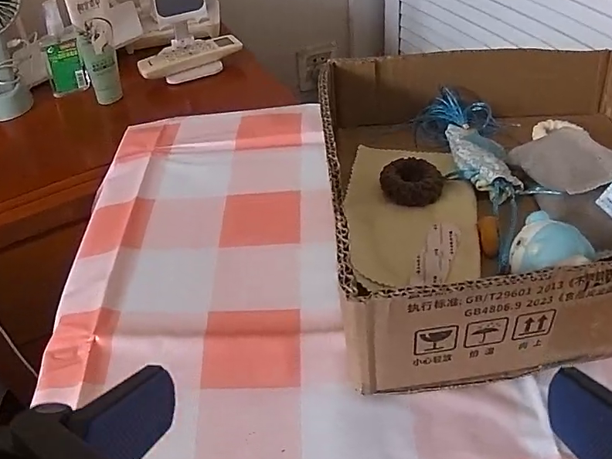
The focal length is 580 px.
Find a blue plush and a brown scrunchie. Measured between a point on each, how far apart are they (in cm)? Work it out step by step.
Blue plush: pixel (545, 243), depth ≈ 29.1 cm
Brown scrunchie: pixel (411, 182), depth ≈ 36.7 cm
Difference in the image plane ≈ 7.4 cm
Depth difference = 36.7 - 29.1 = 7.6 cm
Straight-line distance = √(difference in the image plane² + depth difference²) = √(7.4² + 7.6²) = 10.6 cm
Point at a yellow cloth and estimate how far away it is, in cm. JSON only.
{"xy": [406, 234], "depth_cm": 35.2}
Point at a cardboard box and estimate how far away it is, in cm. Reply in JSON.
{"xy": [560, 328], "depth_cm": 27.2}
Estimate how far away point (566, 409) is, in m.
0.123
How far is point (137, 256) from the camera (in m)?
0.372
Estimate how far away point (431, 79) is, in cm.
44.7
